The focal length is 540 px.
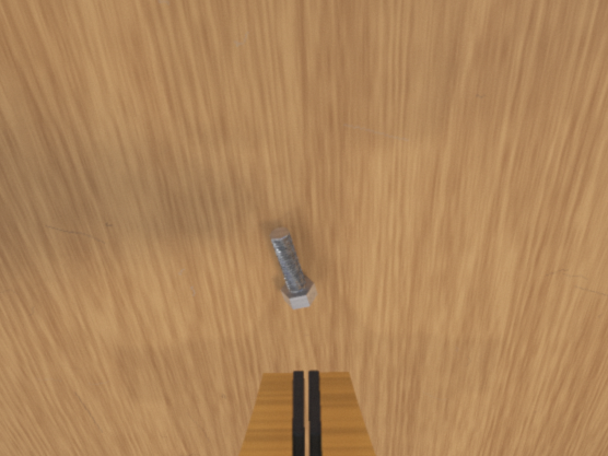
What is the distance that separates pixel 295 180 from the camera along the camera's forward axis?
0.492ft

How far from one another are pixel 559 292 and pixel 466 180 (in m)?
0.060

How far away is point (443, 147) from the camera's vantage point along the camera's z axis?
0.145 metres

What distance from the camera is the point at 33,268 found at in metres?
0.166

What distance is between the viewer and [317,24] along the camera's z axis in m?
0.125

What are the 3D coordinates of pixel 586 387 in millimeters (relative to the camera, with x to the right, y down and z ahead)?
(112, 63, 211)

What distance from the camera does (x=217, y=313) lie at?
0.180 metres

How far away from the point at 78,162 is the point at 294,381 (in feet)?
0.272

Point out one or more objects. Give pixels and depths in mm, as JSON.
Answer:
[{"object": "bolt", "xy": [292, 270], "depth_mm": 160}]

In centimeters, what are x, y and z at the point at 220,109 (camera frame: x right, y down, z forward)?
(-2.1, -3.0, 13.7)

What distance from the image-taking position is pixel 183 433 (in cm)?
21.9

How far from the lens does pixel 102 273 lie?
0.168 meters

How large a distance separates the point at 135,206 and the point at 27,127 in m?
0.033

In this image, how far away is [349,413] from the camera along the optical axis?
107 mm

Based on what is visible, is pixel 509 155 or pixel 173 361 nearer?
pixel 509 155

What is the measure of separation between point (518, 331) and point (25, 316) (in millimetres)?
169
